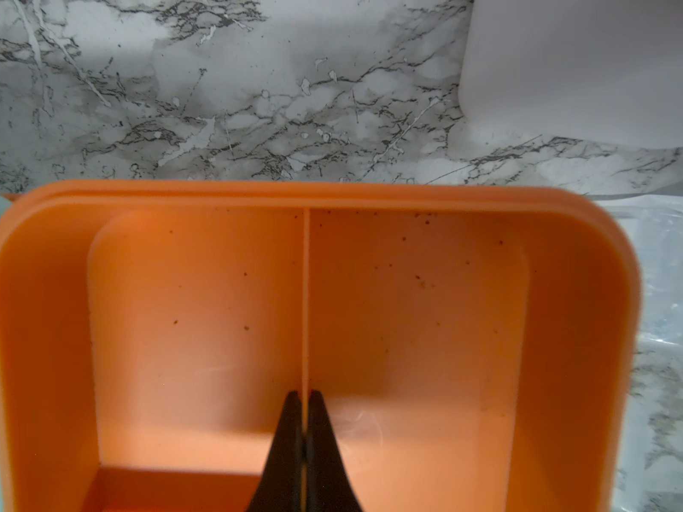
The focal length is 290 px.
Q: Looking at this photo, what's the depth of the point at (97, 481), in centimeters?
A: 10 centimeters
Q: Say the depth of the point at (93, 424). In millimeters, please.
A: 99 millimeters
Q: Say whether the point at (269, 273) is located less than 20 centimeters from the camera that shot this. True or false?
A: True
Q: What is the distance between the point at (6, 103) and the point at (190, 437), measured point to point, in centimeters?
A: 24 centimeters
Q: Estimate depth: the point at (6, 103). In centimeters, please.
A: 16 centimeters
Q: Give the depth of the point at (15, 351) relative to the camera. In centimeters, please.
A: 7 centimeters
